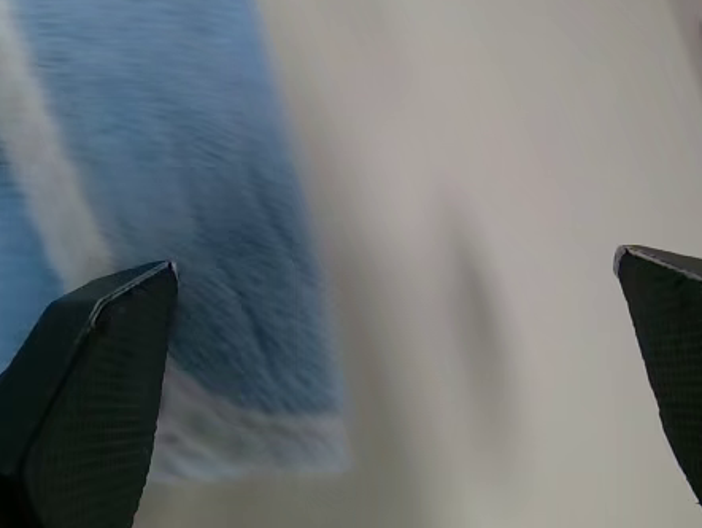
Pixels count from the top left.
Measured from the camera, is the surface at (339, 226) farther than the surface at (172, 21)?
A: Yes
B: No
A

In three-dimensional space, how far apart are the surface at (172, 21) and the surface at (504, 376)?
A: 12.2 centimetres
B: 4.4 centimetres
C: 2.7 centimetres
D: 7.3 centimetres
A

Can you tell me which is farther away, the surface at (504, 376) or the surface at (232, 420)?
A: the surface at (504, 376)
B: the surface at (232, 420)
A

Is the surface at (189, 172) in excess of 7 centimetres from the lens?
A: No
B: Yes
B

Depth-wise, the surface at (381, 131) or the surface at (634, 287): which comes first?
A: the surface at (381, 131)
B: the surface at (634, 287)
B

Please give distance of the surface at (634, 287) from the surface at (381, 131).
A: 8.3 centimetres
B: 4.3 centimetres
A

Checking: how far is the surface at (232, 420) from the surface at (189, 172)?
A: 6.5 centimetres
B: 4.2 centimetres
B

